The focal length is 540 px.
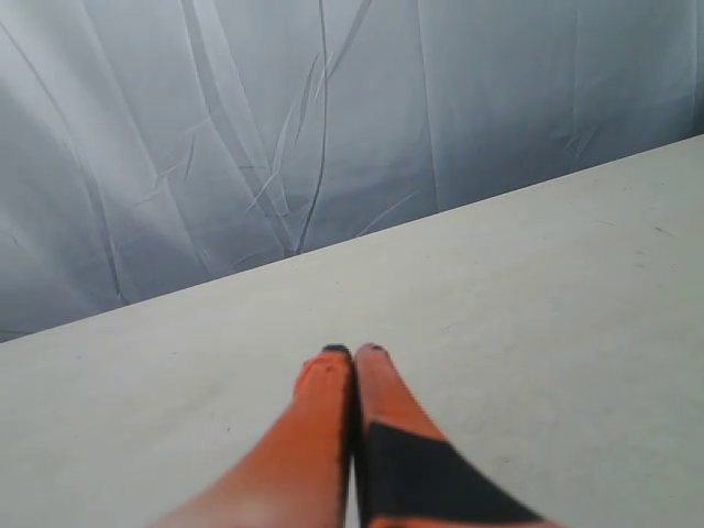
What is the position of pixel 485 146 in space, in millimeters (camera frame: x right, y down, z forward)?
(222, -152, 891)

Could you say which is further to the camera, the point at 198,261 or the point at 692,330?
the point at 198,261

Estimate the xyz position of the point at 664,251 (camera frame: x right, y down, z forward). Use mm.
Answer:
(362, 14, 630)

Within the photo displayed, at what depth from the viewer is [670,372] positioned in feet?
1.578

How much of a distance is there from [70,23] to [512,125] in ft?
2.111

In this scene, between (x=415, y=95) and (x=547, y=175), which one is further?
(x=547, y=175)

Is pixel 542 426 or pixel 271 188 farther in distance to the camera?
pixel 271 188

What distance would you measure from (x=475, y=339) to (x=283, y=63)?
44.6 cm

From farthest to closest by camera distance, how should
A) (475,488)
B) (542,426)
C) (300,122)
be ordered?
(300,122)
(542,426)
(475,488)

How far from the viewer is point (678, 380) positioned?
1.550 ft

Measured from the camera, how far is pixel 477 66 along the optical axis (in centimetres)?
81.9

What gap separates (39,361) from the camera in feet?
2.073

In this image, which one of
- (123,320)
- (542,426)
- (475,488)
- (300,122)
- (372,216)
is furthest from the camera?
(372,216)

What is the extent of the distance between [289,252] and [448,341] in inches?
15.65

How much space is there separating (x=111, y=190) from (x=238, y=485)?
30.15 inches

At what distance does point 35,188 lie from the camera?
719 millimetres

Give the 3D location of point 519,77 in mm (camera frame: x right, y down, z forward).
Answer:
(263, -252, 847)

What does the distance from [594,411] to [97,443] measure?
1.471 feet

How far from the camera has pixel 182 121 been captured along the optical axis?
742 mm

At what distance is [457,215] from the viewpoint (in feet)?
2.528

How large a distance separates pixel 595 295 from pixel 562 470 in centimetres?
22.5

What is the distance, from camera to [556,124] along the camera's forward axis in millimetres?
907

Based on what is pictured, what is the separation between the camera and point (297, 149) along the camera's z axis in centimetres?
80.7
